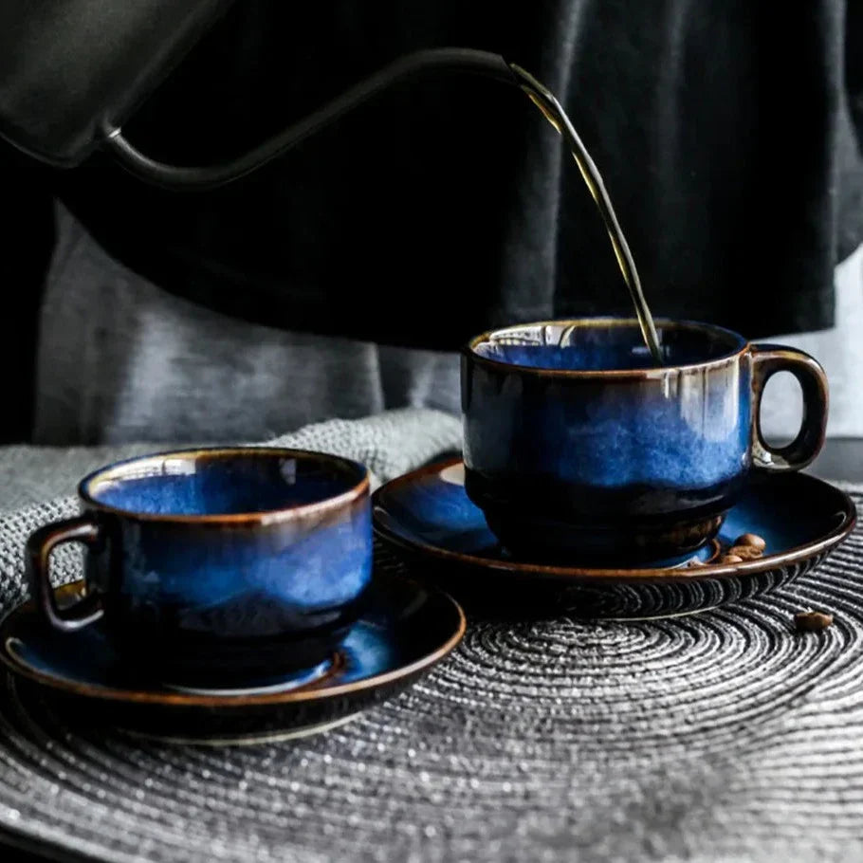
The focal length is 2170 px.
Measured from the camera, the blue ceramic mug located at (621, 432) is 65.9 centimetres away.
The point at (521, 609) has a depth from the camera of 67.6 centimetres.
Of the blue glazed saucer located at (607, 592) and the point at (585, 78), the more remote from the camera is the point at (585, 78).
